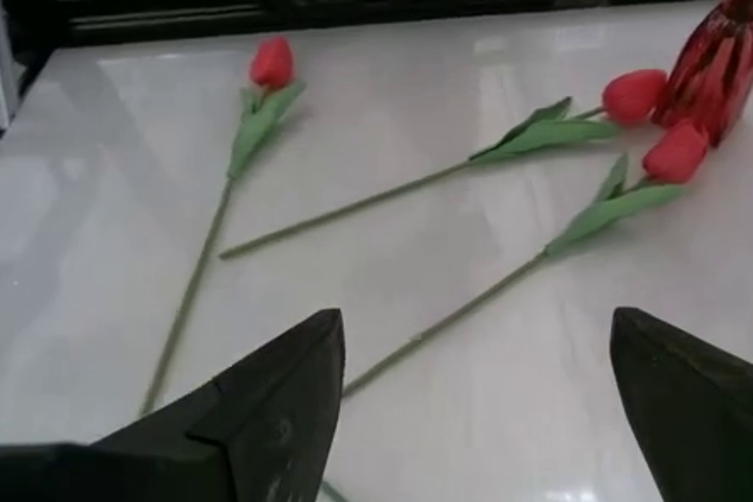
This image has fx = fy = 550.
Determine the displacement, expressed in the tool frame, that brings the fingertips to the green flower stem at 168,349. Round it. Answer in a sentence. In the end effector's own frame, reaching the green flower stem at 168,349 takes a move of 0.16 m left, 0.11 m down and 0.18 m forward.
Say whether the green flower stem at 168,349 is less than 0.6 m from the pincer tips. Yes
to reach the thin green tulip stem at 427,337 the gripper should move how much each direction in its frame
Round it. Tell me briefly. Should be 0.01 m left, 0.11 m down and 0.18 m forward.
